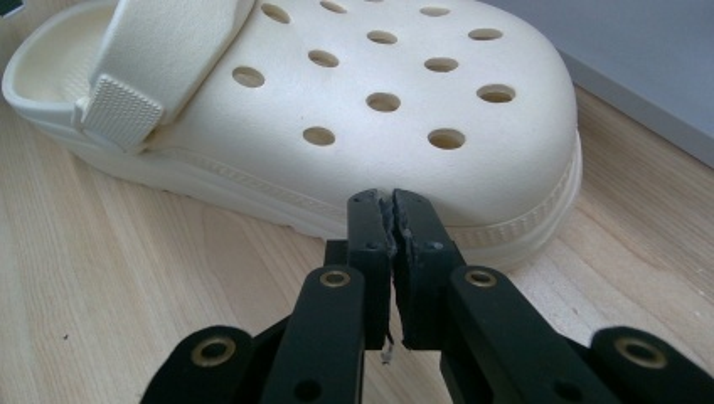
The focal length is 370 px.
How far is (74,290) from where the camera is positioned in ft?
0.592

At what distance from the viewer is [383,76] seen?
10.2 centimetres

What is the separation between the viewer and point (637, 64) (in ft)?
0.511

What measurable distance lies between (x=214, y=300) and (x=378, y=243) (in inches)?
4.51

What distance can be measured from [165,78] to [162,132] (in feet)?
0.091

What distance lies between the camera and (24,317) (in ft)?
0.591

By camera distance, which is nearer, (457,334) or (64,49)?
(457,334)

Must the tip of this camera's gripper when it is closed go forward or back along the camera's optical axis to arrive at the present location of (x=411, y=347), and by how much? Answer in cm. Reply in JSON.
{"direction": "back", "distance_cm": 3.4}

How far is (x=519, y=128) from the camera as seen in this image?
0.093m

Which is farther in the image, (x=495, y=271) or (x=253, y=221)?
(x=253, y=221)

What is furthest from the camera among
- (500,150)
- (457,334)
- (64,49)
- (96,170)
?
(96,170)

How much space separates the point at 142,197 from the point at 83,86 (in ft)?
0.205

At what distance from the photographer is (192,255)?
0.572 ft

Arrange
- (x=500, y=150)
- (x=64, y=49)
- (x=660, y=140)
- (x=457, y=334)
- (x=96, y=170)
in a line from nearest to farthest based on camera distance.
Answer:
(x=457, y=334) < (x=500, y=150) < (x=660, y=140) < (x=64, y=49) < (x=96, y=170)

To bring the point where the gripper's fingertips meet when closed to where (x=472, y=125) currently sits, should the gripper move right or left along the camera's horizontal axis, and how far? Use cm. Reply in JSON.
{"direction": "right", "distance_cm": 2.1}

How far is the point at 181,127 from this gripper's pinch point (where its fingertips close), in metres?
0.071

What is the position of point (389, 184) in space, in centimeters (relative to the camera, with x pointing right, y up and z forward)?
(0.9, 0.5, 9.8)

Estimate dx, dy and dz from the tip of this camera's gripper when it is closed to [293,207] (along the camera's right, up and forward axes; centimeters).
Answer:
(-3.1, 0.4, 1.5)

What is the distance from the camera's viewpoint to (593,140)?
0.514 ft

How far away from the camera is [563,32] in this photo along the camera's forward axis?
0.171m

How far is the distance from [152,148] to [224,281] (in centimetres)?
6.5

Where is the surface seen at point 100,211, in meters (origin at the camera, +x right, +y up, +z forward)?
(-0.139, -0.005, 0.198)

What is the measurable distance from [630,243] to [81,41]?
0.273m

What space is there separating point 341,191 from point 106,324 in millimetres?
143

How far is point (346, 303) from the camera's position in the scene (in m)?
0.063

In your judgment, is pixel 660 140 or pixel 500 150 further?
pixel 660 140

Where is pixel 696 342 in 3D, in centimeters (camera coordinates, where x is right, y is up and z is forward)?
(11.3, -4.7, 12.1)
